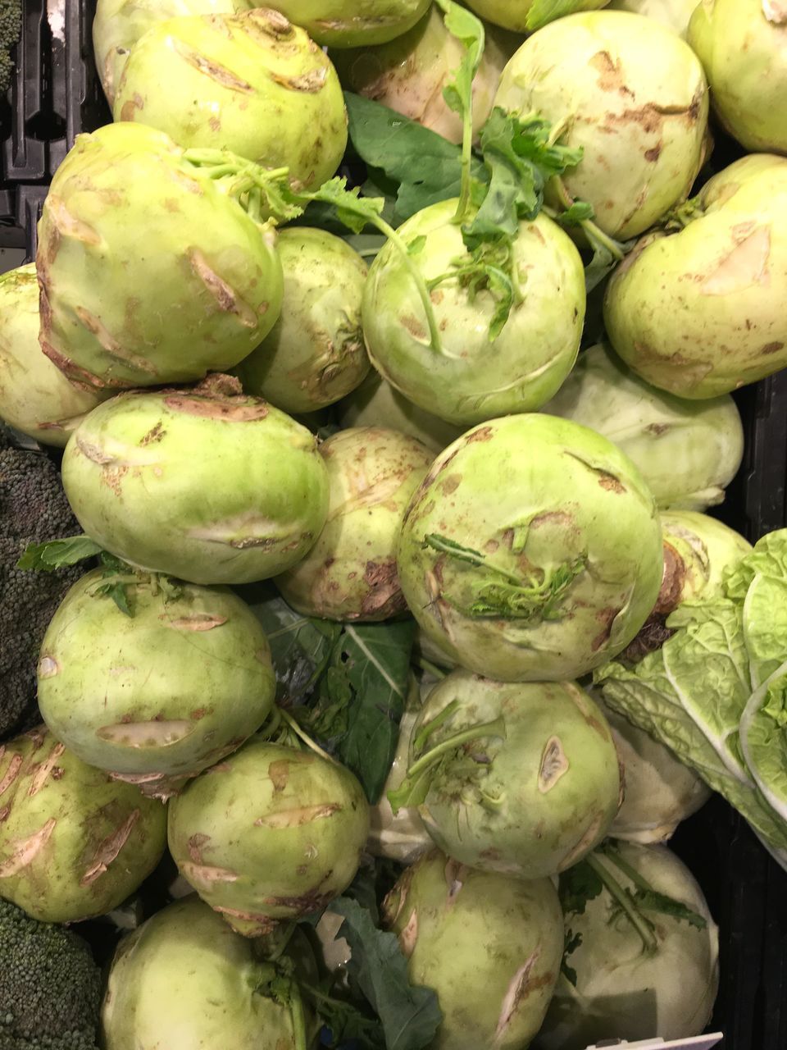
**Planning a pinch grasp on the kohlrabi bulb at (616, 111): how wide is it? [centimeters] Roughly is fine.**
8 cm.

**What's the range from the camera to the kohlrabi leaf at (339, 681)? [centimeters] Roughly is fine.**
47 cm.

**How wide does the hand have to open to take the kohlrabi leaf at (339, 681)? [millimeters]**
64 mm.

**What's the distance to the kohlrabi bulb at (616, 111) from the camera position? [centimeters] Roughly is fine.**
41 cm.

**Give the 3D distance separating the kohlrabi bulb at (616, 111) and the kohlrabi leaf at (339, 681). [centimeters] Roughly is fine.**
25 cm.

